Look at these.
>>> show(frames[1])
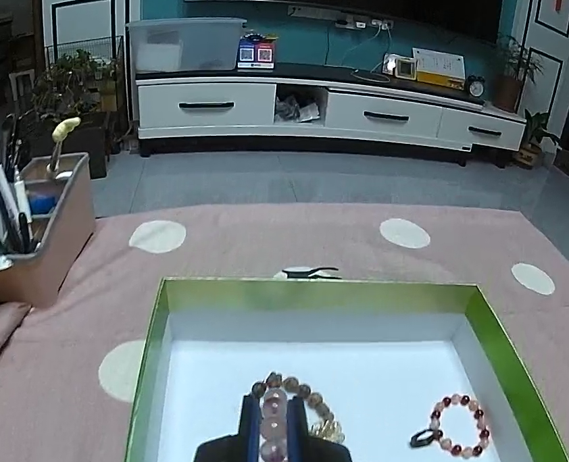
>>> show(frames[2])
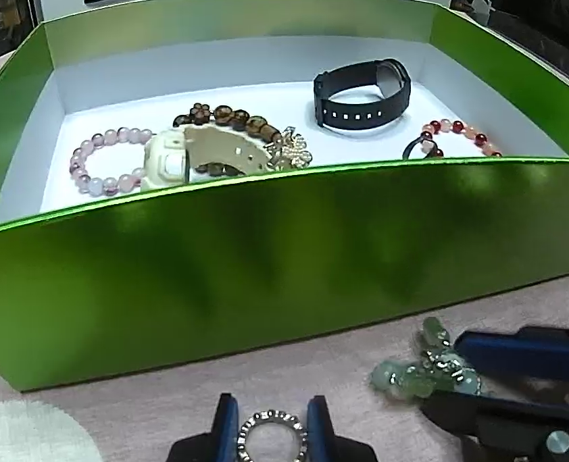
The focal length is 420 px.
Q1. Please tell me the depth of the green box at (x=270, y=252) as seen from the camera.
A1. about 10.4 cm

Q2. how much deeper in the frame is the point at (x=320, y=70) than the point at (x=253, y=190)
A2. about 20.1 cm

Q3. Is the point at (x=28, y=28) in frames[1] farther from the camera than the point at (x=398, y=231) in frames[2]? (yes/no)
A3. yes

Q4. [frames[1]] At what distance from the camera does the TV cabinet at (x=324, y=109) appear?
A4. about 189.5 cm

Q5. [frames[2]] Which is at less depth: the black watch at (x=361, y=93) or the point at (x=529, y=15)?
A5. the black watch at (x=361, y=93)

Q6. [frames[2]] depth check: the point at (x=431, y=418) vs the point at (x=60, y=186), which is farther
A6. the point at (x=60, y=186)

